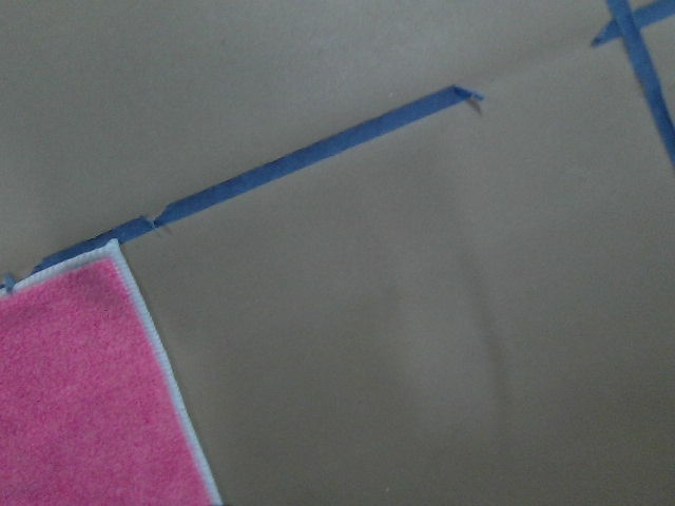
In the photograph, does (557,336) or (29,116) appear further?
(29,116)

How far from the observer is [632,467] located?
10.00 inches

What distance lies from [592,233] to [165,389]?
0.245 m

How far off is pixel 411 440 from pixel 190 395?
0.125m

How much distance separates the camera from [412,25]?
0.846ft

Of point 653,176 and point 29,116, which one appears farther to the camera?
point 29,116

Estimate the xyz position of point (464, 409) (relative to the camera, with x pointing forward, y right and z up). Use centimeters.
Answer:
(26.1, 6.7, -8.5)

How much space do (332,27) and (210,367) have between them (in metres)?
0.197

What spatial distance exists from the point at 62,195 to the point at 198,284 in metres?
0.093

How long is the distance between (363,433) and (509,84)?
0.661ft

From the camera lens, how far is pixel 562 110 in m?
0.253

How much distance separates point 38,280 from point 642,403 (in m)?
0.334

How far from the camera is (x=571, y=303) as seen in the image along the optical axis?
0.255m

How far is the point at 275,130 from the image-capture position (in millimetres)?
265

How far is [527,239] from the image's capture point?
25.6 cm

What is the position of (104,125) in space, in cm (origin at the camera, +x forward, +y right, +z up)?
(27.3, -13.1, 7.0)

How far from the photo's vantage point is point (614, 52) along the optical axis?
0.250m

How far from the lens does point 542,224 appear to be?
255 mm

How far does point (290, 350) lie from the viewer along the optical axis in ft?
0.878

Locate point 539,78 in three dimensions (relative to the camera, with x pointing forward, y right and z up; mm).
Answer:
(253, 104, 90)
